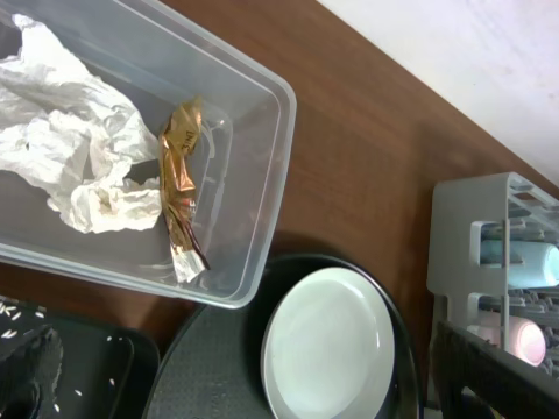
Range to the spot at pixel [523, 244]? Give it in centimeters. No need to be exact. 56 cm.
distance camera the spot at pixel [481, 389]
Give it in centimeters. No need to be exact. 8 cm.
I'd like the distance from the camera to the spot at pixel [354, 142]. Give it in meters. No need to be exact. 0.51 m.
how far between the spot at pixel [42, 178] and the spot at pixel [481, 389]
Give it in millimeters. 281 mm.
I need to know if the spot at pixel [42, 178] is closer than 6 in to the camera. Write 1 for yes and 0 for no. 0
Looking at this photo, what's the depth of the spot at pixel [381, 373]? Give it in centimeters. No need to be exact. 45 cm.
